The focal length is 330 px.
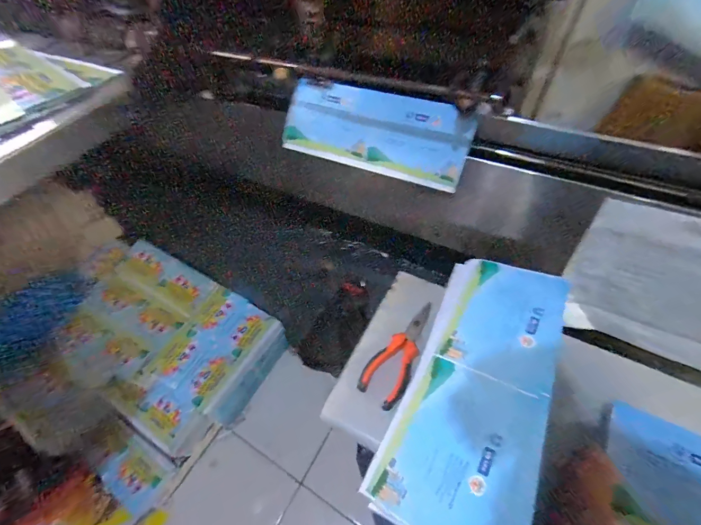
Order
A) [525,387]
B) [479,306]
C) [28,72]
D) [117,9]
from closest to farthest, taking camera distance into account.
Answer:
1. [525,387]
2. [479,306]
3. [28,72]
4. [117,9]

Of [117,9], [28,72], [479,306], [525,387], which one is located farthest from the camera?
[117,9]

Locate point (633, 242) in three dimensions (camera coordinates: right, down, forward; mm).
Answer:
(375, -27, 433)

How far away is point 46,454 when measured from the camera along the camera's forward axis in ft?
3.049

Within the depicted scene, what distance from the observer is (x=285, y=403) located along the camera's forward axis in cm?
101.2

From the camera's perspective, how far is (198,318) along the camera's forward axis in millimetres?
1010

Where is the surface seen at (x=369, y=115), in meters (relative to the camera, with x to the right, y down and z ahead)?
(0.030, -0.241, 0.531)

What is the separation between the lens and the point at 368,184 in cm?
65.2

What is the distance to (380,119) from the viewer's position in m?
0.525

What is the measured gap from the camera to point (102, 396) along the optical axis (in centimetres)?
96.8

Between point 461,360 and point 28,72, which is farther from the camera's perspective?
point 28,72

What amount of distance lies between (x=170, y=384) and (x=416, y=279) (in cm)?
86.0

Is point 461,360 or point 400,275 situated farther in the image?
point 400,275

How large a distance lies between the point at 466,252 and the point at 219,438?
92.1 centimetres

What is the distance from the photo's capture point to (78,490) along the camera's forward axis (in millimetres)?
921

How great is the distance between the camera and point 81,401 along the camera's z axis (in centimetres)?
96.3

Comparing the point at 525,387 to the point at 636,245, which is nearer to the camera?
the point at 525,387

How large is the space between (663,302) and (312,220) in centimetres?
61.9

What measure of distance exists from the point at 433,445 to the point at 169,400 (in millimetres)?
949

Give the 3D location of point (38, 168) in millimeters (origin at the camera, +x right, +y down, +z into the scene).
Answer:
(-1011, -305, 1055)

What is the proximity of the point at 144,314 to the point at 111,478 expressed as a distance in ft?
1.547

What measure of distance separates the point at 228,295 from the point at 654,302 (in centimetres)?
100.4

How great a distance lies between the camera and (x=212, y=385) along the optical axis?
937 millimetres
